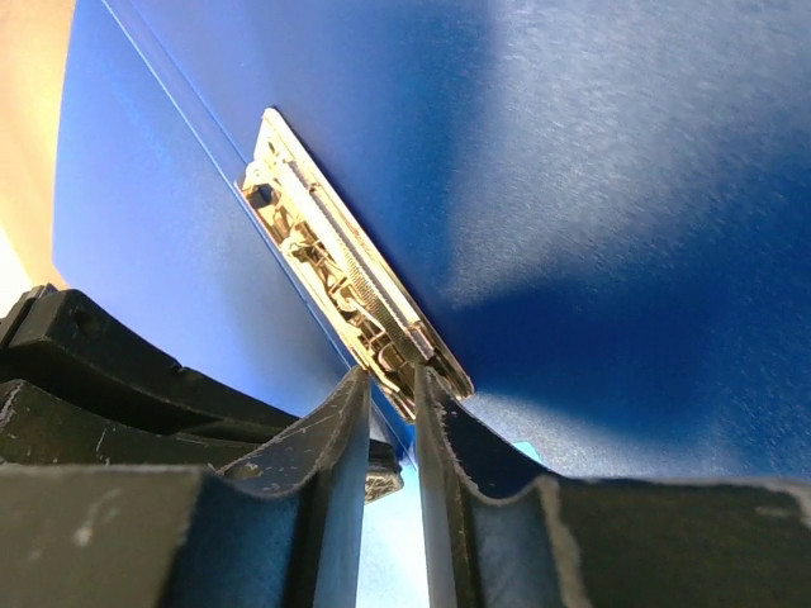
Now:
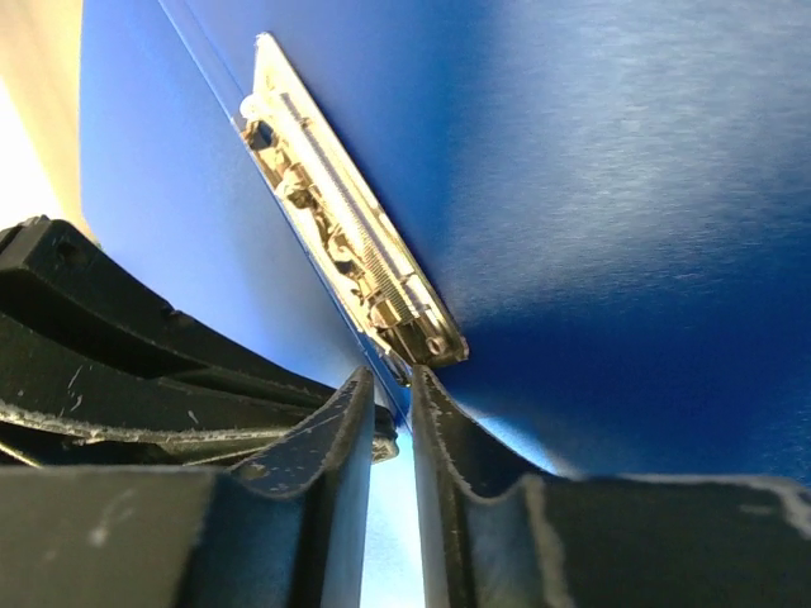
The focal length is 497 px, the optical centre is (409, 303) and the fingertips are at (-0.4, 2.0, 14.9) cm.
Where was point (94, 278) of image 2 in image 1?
[108, 343]
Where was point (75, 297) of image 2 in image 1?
[94, 363]
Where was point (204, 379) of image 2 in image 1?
[218, 431]
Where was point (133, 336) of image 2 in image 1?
[149, 396]
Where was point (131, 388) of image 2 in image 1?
[152, 445]
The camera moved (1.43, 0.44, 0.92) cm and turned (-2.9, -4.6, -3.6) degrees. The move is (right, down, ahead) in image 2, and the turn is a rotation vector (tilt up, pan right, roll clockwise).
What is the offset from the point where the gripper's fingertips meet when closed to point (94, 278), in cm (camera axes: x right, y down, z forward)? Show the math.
Same point in image 1: (108, 343)
Lens distortion: small
With the camera's turn undone = (108, 343) rotated by (2.9, 4.6, 3.6) degrees = (160, 300)
Shift in x = 160 − 94 = 66 px
Pixels from centre = 160 − 409 = -249 px
Depth = (focal length × move right − pixels from centre × move ahead) ÷ shift = (497 × 1.43 − (-249) × 0.92) ÷ 66 = (710.71 − (-229.08)) ÷ 66 = 939.79 ÷ 66 = 14.2 cm
Right of the camera ≈ -9.2 cm
Down from the camera ≈ -0.7 cm
From the fingertips = (right, down, depth) − fingertips = (-9.2, -0.7, 14.2) − (-0.4, 2.0, 14.9) = (-8.8, -2.7, -0.7) cm
Is that point where the fingertips would close? no
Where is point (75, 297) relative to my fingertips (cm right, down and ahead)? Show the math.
Same point in image 1: (94, 363)
Lens distortion: small
With the camera's turn undone = (94, 363) rotated by (2.9, 4.6, 3.6) degrees = (146, 318)
Shift in x = 146 − 75 = 71 px
Pixels from centre = 146 − 409 = -263 px
Depth = (focal length × move right − pixels from centre × move ahead) ÷ shift = (497 × 1.43 − (-263) × 0.92) ÷ 71 = (710.71 − (-241.96)) ÷ 71 = 952.67 ÷ 71 = 13.4 cm
Right of the camera ≈ -9.2 cm
Down from the camera ≈ -0.2 cm
From the fingertips = (right, down, depth) − fingertips = (-9.2, -0.2, 13.4) − (-0.4, 2.0, 14.9) = (-8.8, -2.2, -1.5) cm
Is that point where the fingertips would close? no
